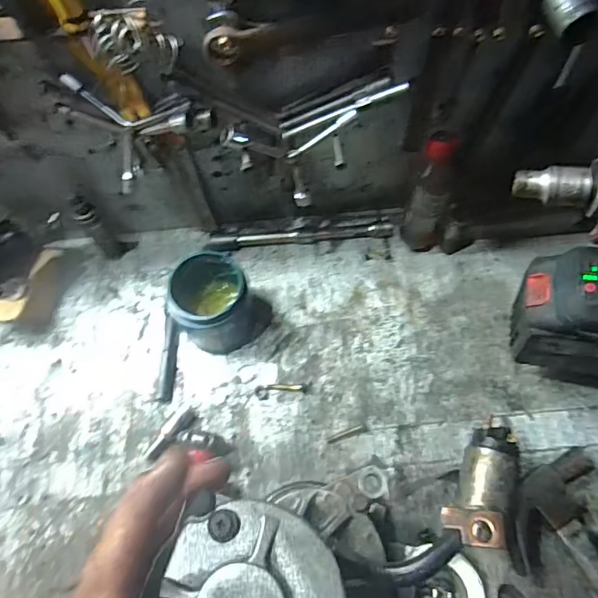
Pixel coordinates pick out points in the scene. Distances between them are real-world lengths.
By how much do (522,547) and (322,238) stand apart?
0.41 metres

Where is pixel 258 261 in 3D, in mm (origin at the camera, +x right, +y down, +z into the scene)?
(-56, -54, 661)

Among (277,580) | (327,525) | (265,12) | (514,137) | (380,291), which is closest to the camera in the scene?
(277,580)

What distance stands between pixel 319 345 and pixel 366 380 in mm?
71

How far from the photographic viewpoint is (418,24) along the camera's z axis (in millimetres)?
404

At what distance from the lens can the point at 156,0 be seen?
382 millimetres

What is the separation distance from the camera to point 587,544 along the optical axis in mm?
488

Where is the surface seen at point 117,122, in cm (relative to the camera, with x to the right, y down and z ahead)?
(-17.3, -16.9, 44.4)

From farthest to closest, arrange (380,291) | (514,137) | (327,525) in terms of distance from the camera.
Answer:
(380,291), (514,137), (327,525)

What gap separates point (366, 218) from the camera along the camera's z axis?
2.270 feet

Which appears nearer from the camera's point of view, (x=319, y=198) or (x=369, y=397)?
(x=369, y=397)

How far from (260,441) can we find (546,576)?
0.31 m

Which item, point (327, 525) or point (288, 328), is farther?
point (288, 328)

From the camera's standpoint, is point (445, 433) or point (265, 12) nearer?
point (265, 12)

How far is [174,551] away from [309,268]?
1.585 ft

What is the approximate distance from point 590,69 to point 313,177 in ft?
1.06

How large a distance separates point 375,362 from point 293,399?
109 mm

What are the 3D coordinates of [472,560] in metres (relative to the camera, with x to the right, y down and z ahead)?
(0.111, 0.164, 0.321)

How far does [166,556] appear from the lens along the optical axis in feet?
0.66

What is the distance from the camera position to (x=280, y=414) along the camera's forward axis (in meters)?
0.57

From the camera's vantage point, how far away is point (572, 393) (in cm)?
57.6

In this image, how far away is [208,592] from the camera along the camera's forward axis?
0.19 m

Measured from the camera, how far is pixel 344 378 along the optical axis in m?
0.59
